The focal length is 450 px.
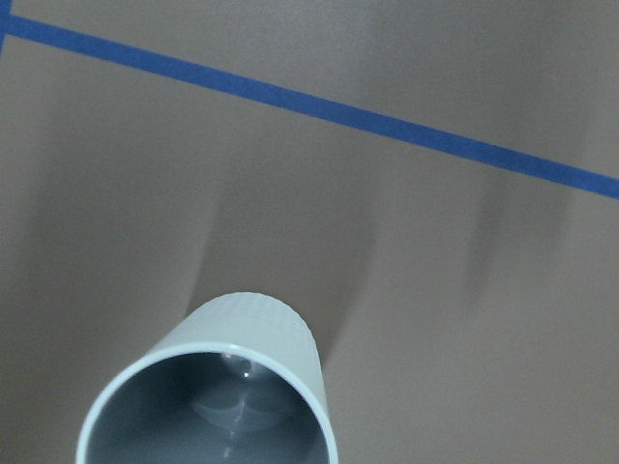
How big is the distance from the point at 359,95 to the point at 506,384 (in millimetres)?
173

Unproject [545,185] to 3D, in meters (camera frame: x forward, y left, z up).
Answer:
(0.234, -0.123, 0.024)

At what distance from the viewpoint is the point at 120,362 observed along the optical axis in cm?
23.9

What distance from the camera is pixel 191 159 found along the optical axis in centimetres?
23.2

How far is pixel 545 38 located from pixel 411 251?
12.9 cm

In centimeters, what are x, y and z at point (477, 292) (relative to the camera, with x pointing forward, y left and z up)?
(23.8, -8.8, -3.3)

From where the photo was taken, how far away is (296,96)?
0.23 meters

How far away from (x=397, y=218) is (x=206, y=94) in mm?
118

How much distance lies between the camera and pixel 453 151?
23.2cm

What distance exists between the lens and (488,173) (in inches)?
9.18

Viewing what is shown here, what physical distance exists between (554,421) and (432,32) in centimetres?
21.8

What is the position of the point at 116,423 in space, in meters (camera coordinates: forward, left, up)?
(0.161, 0.070, -0.070)

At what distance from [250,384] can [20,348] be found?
0.409ft

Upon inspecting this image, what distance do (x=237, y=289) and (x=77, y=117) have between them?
0.12 metres

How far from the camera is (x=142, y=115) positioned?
0.754 feet

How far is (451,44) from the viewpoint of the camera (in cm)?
22.8

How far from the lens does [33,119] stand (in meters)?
0.23

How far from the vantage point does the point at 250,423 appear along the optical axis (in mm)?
234
